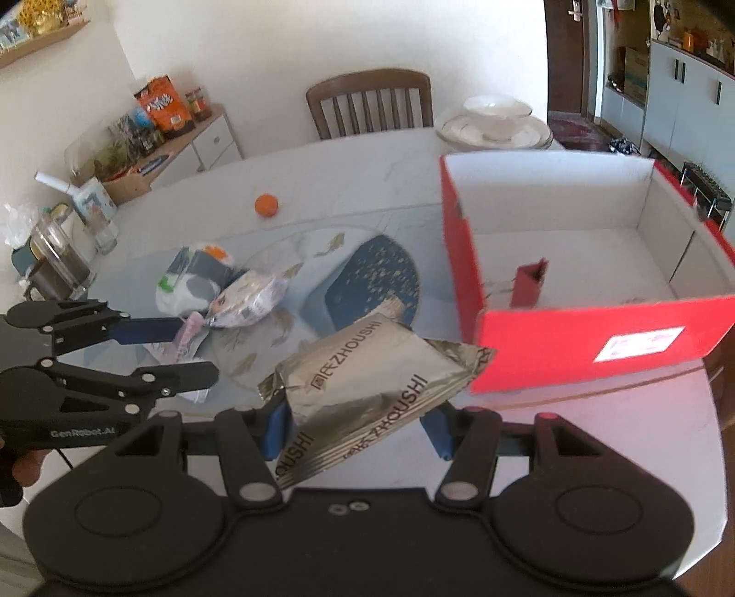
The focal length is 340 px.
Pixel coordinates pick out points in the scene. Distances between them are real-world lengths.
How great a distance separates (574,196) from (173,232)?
2.139 ft

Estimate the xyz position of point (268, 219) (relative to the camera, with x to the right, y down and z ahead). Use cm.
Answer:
(-14.2, -14.6, 50.8)

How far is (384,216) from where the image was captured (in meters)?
0.45

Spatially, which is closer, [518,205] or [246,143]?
[518,205]

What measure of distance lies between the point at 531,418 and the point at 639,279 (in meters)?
0.23

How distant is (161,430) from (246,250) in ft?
1.40

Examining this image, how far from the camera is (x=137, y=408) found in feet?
0.44

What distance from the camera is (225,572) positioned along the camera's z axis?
0.04 m

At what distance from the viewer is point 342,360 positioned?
12.8cm

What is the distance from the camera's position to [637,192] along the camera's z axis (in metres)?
0.30

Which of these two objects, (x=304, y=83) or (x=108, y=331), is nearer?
(x=108, y=331)

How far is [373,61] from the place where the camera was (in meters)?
1.00

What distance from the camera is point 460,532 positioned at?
0.05m

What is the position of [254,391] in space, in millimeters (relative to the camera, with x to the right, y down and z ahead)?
(-102, 76, 316)

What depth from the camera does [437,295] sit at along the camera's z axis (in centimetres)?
34.6

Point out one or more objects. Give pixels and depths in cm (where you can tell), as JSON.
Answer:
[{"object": "glass pitcher", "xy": [55, 257]}, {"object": "open red box", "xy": [593, 345], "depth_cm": 20.1}, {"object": "orange", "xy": [267, 205], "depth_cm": 49.6}, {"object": "round marble table", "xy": [345, 161], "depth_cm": 58.3}, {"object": "silver foil snack packet", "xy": [368, 391], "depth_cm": 11.5}]

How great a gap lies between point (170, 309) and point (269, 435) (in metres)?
0.33
